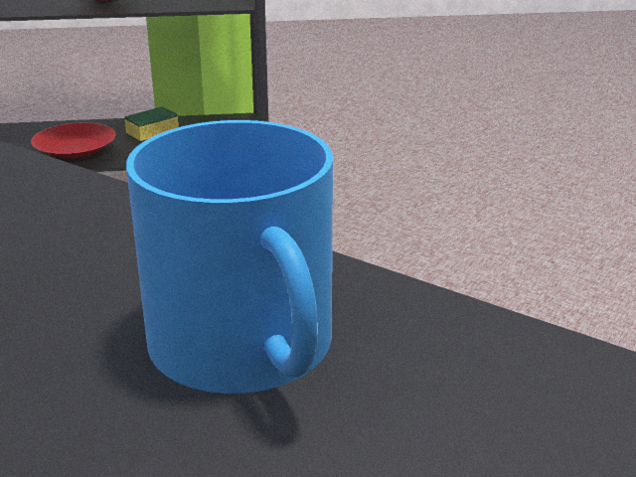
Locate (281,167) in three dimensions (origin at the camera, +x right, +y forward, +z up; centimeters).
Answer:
(-1.7, 42.0, 3.4)

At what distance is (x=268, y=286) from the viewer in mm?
362

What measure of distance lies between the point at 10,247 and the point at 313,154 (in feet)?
0.68

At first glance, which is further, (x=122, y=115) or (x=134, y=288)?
(x=122, y=115)

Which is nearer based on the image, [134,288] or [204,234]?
[204,234]

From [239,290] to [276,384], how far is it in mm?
53

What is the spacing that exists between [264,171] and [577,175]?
1.90 m

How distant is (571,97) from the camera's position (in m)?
2.69

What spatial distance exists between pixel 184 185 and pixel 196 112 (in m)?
1.52

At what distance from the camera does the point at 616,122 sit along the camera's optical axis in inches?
98.78

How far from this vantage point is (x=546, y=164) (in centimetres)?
225.0

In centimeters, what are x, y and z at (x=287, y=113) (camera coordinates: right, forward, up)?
(-9.0, 257.6, 36.9)

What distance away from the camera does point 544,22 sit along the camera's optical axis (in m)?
3.47

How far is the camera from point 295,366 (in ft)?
1.14

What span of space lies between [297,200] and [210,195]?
90 mm

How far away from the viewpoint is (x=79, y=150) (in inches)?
63.43

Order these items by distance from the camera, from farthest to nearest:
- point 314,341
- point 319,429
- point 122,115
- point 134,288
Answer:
point 122,115, point 134,288, point 319,429, point 314,341

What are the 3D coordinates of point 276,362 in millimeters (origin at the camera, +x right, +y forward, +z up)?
(-17, 365, -52)

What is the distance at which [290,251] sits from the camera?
33.3 cm

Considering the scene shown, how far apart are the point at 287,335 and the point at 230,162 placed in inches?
3.79

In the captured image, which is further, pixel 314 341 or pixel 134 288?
pixel 134 288

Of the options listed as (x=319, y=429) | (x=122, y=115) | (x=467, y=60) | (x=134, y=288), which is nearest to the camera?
(x=319, y=429)

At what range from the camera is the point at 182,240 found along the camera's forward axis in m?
0.35
